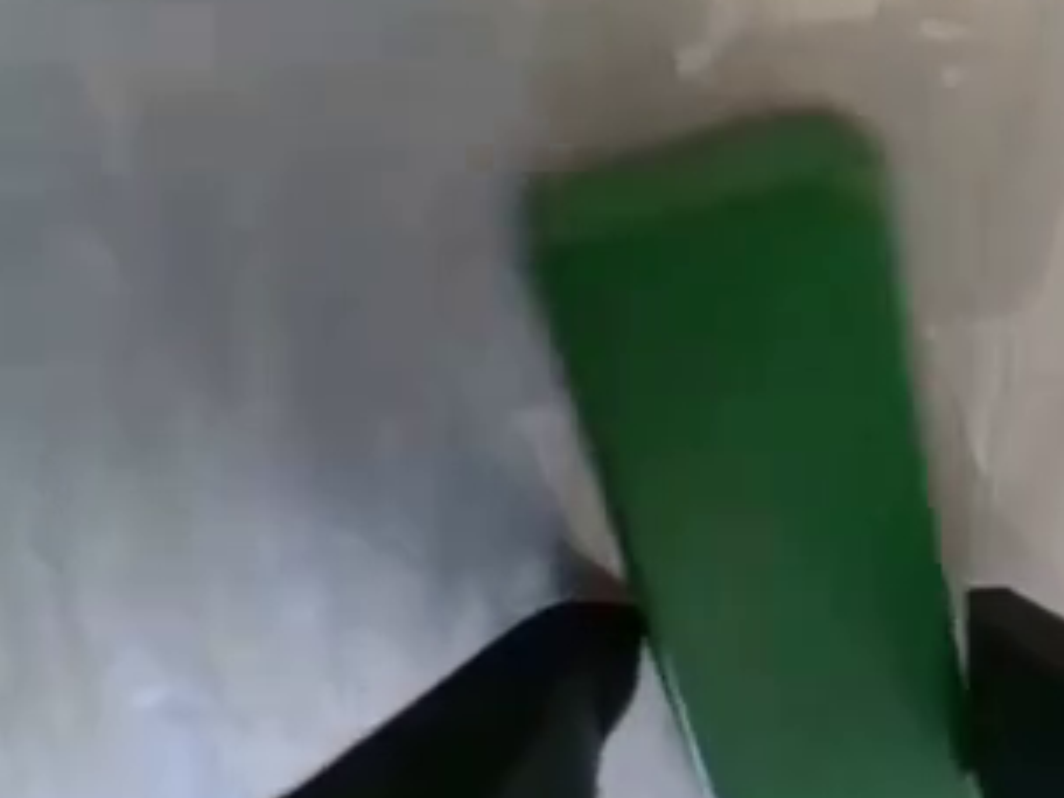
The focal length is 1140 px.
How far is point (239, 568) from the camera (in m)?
0.099
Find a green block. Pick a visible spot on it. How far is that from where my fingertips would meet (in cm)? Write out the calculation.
Where the fingertips would meet: pixel (766, 660), depth ≈ 10.9 cm
Green block: pixel (719, 295), depth ≈ 7.9 cm
Forward = object depth − fingertip depth = 7.9 − 10.9 = -3.0 cm
Right of the fingertips ≈ -0.6 cm
Down from the fingertips ≈ -3.0 cm
Straight-line distance = √(forward² + right² + down²) = √((-3.0)² + (-0.6)² + (-3.0)²) = 4.3 cm
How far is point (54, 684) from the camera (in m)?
0.102
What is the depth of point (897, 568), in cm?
9.1
